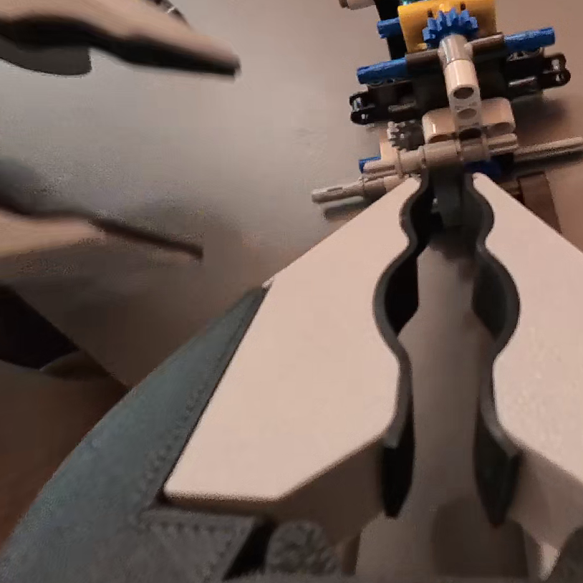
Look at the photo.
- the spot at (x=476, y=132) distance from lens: 13.4 cm
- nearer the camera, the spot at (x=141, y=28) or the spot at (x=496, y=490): the spot at (x=496, y=490)
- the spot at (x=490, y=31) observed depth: 13.5 cm
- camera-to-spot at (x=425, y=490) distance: 15.1 cm
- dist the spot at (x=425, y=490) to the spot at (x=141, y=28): 13.4 cm
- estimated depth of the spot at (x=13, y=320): 24.1 cm
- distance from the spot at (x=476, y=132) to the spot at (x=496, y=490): 9.1 cm
